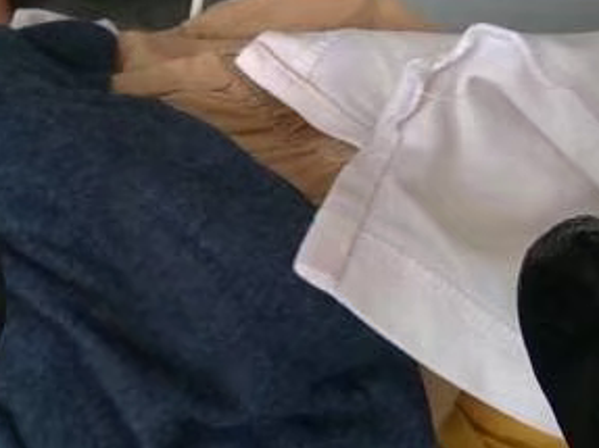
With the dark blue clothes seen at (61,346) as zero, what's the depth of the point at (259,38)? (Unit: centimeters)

10.6 centimeters

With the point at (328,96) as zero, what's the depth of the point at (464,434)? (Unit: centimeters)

-4.2 centimeters

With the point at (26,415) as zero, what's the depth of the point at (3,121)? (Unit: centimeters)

3.6 centimeters

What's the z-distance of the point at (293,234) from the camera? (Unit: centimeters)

19.9 centimeters

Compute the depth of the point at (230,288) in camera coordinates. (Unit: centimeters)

19.0 centimeters

